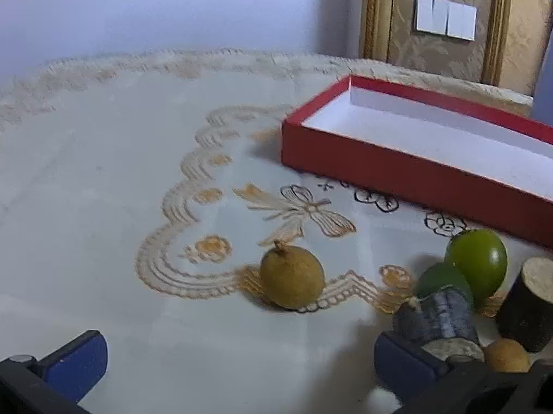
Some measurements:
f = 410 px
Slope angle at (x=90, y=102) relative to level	0°
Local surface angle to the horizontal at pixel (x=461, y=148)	2°
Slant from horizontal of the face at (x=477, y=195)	86°
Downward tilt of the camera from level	32°
